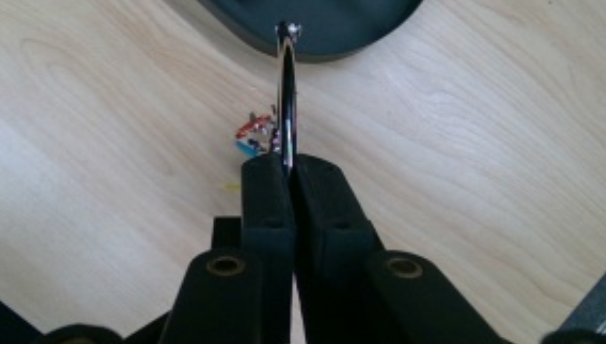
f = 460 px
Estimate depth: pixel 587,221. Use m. approx. 0.348 metres
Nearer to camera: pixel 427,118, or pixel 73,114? pixel 73,114
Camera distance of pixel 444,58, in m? approx. 0.322 metres
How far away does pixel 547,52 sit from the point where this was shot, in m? approx. 0.335 metres
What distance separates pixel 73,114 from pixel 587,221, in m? approx. 0.357 metres
